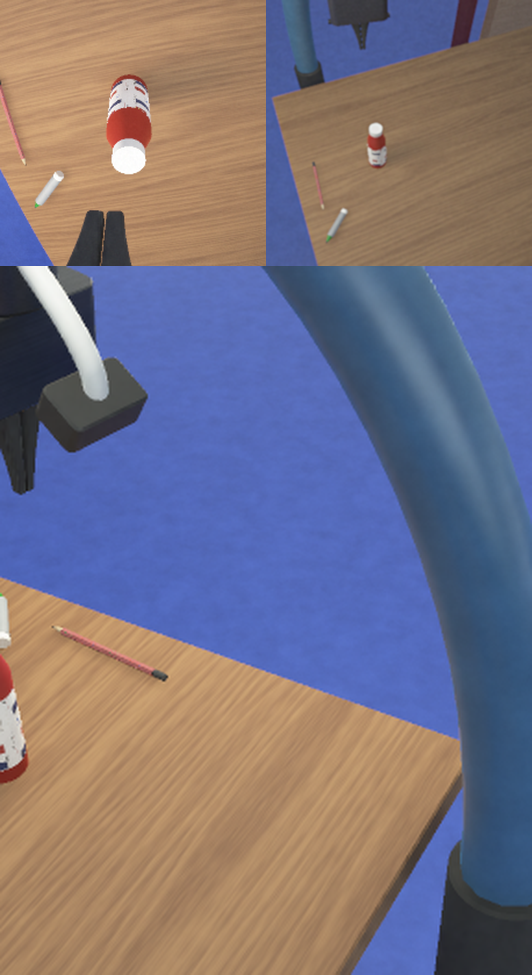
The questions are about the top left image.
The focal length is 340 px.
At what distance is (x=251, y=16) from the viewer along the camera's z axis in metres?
0.376

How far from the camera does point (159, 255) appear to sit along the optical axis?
599 mm

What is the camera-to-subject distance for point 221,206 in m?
0.535

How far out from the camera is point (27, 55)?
40.0 centimetres

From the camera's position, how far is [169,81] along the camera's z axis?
1.384ft

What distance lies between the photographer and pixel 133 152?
0.298 metres

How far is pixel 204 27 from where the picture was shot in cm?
38.4
